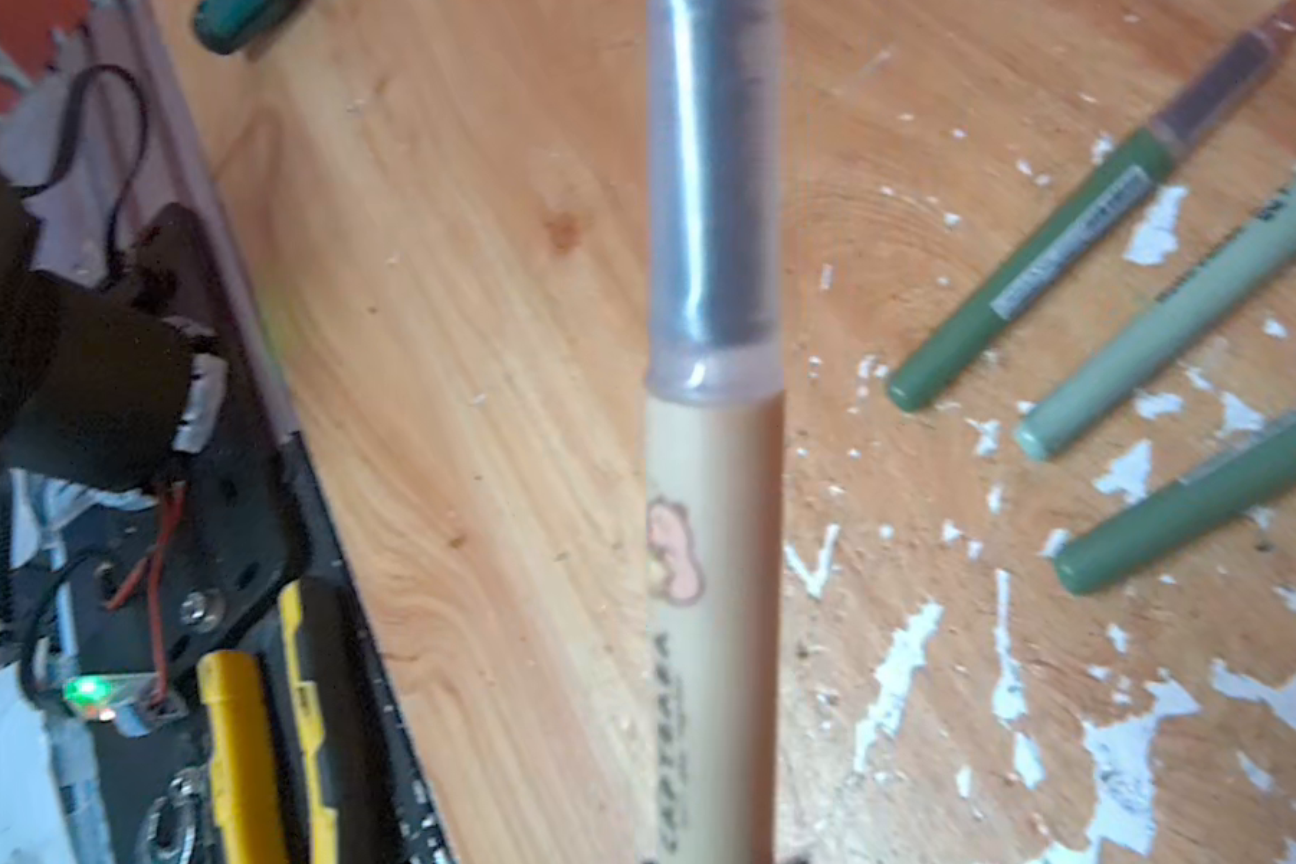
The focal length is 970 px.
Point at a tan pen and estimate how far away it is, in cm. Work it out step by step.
Location: (715, 380)
Edge pixels: (648, 485), (780, 486)
Size in the image = sqrt((780 - 648)^2 + (486 - 485)^2) = 132 px
Real size ≈ 1.1 cm
Distance = focal length * real size / size in the image = 970 * 1.1 / 132 = 8.1 cm
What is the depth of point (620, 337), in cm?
28.7
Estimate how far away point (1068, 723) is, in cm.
19.7
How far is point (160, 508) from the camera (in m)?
0.352
